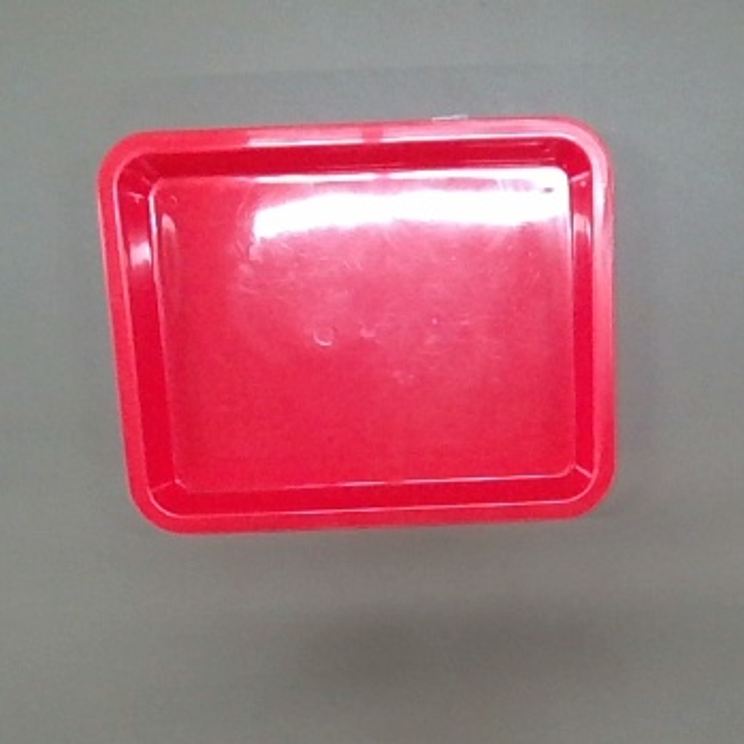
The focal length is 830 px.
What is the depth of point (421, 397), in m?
0.577
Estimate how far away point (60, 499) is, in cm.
58.5
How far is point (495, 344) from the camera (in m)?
0.572
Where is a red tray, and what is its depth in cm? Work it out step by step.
Location: (363, 312)
Edge pixels: (113, 335), (609, 314)
Size in pixels = √((609 - 113)² + (335 - 314)²) = 496 px
Actual size ≈ 32.7 cm
Depth = focal length · actual size / size in pixels = 830 · 32.7 / 496 = 54.7 cm
